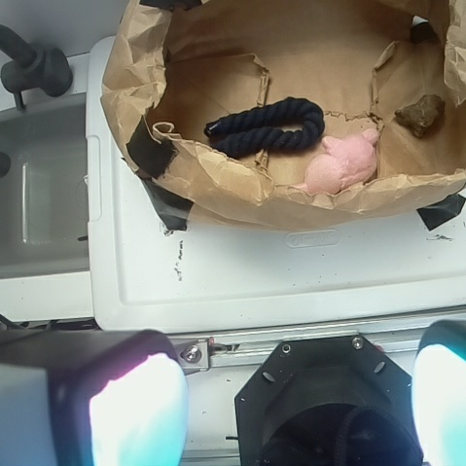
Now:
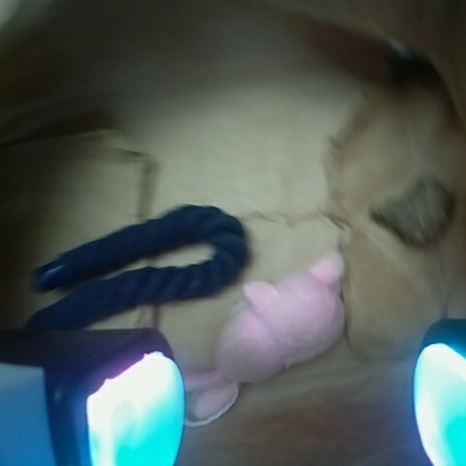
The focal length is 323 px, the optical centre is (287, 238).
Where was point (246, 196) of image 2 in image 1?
[323, 101]
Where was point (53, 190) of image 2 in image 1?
[211, 87]
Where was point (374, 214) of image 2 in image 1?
[397, 115]
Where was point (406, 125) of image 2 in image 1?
[418, 68]
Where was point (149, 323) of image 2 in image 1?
[262, 163]
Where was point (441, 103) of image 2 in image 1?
[438, 55]
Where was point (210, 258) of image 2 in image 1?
[302, 129]
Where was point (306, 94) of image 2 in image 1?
[362, 48]
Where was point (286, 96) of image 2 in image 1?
[350, 49]
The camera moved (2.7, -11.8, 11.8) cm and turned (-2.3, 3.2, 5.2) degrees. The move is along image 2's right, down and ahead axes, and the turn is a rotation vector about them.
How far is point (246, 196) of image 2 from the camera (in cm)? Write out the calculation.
In image 1: (323, 101)
Lens distortion: small
With the camera's turn undone = (323, 101) rotated by (2.3, -3.2, -5.2) degrees = (292, 84)
Parallax in y = 84 - 196 = -112 px
Pixels from centre = 84 - 238 = -154 px
Depth = (focal length * move down - pixels from centre * move ahead) / parallax = (323 * (-11.8) - (-154) * 11.8) / (-112) = (-3811.4 - (-1817.2)) / (-112) = -1994.2 / (-112) = 17.8 cm
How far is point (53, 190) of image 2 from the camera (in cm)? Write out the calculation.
In image 1: (211, 87)
Lens distortion: too large to triangulate
Depth ≈ 16.5 cm
